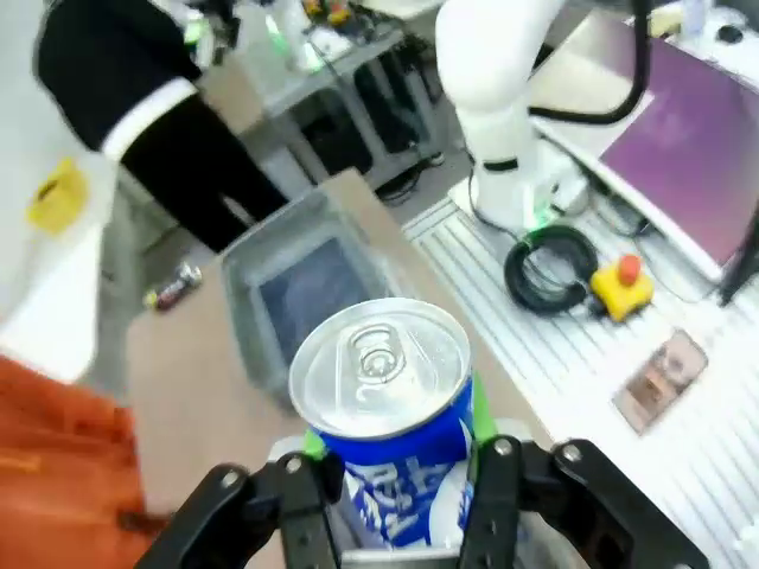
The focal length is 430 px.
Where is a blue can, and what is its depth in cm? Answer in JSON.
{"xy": [381, 376], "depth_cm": 11.6}
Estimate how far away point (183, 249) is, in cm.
243.0
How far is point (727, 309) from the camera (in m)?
0.528
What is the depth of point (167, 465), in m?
0.610
